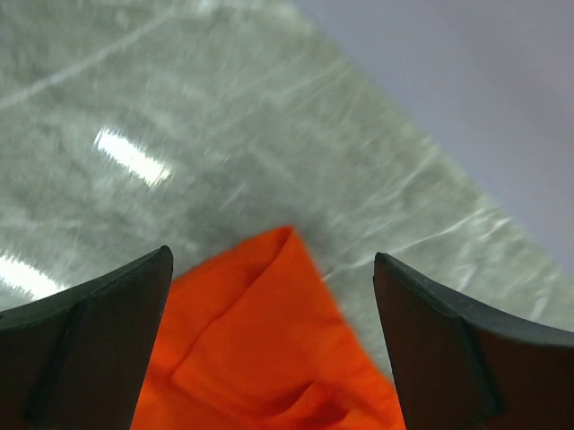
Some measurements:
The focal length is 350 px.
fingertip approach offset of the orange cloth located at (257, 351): 0.008 metres
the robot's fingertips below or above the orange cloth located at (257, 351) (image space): Above
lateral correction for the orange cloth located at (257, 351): Left
